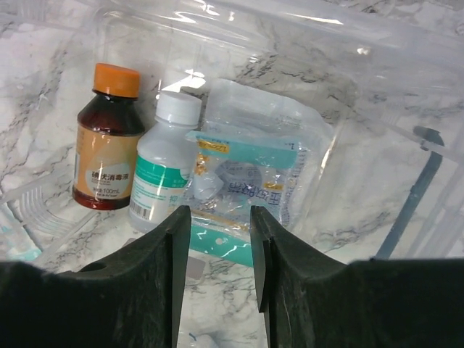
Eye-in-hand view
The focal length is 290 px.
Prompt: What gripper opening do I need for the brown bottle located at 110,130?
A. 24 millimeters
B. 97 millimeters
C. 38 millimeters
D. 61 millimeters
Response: C.

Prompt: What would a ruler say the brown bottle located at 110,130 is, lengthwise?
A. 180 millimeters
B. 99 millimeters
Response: B.

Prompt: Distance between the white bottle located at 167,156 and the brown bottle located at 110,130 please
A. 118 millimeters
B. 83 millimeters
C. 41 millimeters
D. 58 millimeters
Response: C.

